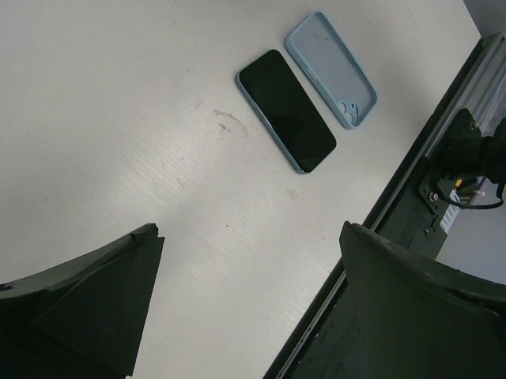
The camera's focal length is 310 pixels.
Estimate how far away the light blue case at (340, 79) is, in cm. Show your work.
Real size ≈ 15.6 cm
Edge pixels: (299, 23), (366, 115)
Apparent size = √((366 - 299)² + (115 - 23)²) = 114 px
Depth = focal length · real size / apparent size = 310 · 15.6 / 114 = 42.4 cm
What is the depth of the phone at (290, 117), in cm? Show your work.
Real size ≈ 14.8 cm
Edge pixels: (254, 62), (320, 162)
Apparent size = √((320 - 254)² + (162 - 62)²) = 120 px
Depth = focal length · real size / apparent size = 310 · 14.8 / 120 = 38.2 cm
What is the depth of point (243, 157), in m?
0.365
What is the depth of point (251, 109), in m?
0.372
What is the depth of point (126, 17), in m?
0.311
